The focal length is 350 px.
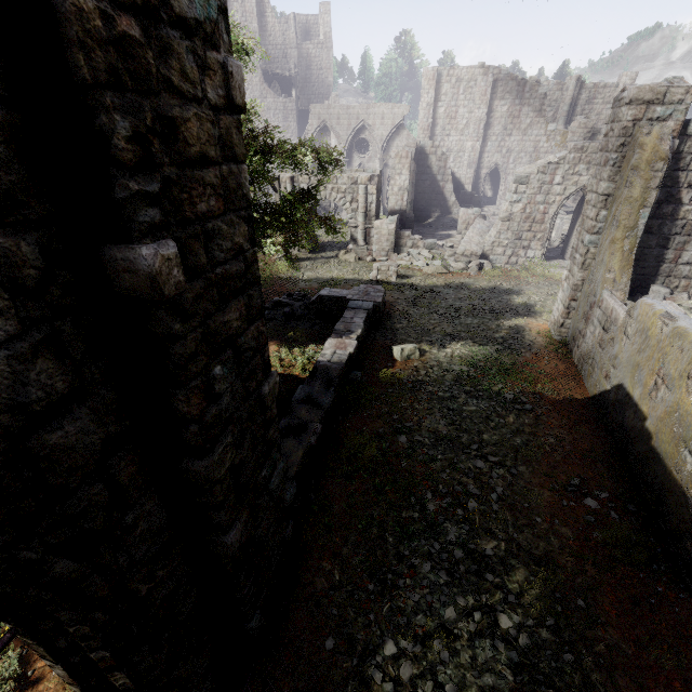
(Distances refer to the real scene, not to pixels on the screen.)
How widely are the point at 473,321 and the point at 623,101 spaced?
24.6 ft

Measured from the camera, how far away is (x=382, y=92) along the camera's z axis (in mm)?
64562

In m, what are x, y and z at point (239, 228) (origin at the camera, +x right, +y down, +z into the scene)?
(-0.86, -0.95, 2.80)

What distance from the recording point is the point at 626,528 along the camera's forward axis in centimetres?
600

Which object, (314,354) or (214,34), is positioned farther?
(314,354)

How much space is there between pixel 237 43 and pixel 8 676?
10.9 metres

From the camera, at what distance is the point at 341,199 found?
20.9 m

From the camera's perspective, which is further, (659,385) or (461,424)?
(461,424)

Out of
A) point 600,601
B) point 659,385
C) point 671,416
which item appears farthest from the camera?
point 659,385

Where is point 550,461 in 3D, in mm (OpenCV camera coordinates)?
(4349, 2444, 7344)

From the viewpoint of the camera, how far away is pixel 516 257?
20.0 metres

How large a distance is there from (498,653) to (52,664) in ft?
15.9

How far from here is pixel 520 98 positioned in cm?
3175

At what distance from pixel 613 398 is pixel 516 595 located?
537 cm

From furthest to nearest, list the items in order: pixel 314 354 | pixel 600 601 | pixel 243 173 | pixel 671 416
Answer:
pixel 314 354 → pixel 671 416 → pixel 600 601 → pixel 243 173

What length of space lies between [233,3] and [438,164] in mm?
42088

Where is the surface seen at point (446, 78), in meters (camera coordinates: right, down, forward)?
(9.39, -25.11, 32.47)

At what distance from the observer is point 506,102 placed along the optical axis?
32125 millimetres

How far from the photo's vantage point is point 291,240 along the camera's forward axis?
27.9 feet

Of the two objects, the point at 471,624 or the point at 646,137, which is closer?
the point at 471,624

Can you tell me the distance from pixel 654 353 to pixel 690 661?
4828 millimetres

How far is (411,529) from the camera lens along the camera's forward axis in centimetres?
591

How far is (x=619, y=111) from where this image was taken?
9.51 metres
